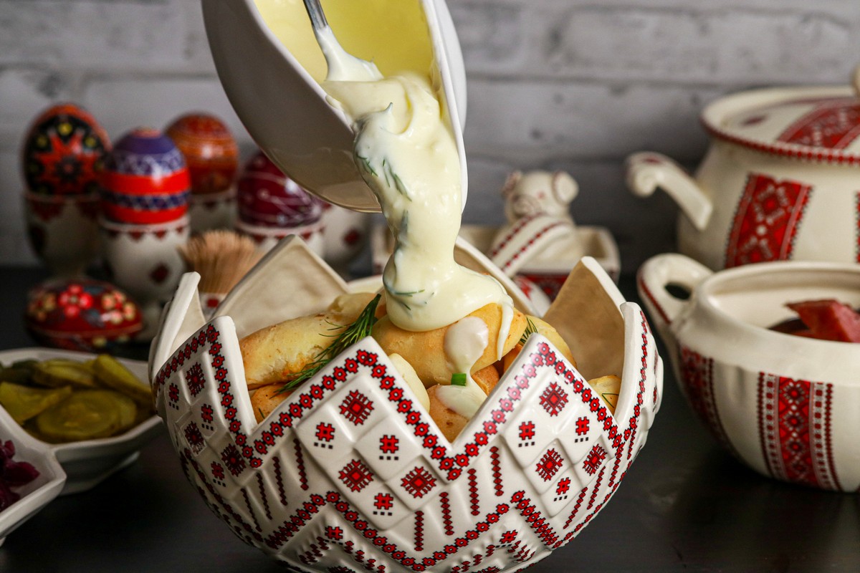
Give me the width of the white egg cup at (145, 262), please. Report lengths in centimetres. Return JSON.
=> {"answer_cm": 4.1}
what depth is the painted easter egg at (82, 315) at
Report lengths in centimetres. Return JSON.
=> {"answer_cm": 78.0}
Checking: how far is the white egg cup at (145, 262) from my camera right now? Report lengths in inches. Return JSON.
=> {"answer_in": 32.8}
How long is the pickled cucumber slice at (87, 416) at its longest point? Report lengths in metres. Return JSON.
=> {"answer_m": 0.045}
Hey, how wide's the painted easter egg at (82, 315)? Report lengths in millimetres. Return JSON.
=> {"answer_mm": 37}
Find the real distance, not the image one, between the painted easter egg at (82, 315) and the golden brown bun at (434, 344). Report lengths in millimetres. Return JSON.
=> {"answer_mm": 280}
